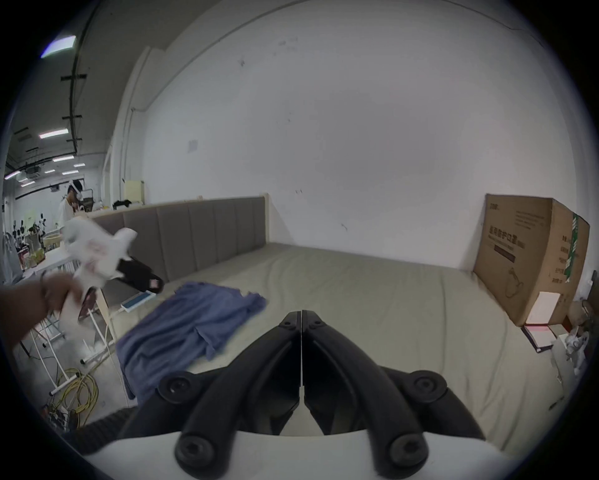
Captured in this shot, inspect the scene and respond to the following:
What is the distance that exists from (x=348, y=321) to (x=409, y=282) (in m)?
0.423

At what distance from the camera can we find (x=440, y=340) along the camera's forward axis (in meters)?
0.348

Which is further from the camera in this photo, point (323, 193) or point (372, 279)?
point (323, 193)

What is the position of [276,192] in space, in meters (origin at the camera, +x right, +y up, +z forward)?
(-0.173, 0.356, 1.288)

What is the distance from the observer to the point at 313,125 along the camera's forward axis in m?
1.045

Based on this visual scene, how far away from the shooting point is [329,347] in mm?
69

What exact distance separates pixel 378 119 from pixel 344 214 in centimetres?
65.8

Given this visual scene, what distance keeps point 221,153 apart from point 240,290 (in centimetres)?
139.6

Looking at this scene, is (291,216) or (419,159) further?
(291,216)

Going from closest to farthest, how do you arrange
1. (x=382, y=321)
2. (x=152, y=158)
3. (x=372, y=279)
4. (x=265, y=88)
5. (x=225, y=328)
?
(x=225, y=328)
(x=382, y=321)
(x=372, y=279)
(x=265, y=88)
(x=152, y=158)

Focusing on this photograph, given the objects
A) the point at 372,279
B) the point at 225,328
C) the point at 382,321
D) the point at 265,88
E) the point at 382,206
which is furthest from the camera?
the point at 265,88

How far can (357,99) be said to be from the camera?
87.0 cm

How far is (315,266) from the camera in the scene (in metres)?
0.913

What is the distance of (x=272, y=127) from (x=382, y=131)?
80.2cm

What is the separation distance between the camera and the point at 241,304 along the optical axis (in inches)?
20.33

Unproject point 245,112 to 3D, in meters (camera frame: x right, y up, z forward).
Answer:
(-0.475, 1.125, 1.246)

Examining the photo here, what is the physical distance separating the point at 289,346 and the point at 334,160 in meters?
1.147

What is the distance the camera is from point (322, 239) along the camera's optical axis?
1205 mm

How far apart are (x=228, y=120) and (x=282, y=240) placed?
1.249 meters

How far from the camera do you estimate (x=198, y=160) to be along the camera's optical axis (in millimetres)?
1631

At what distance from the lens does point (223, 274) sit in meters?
0.784

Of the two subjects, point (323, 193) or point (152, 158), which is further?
point (152, 158)

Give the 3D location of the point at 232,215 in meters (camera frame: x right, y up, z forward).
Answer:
(-0.400, 0.149, 1.000)
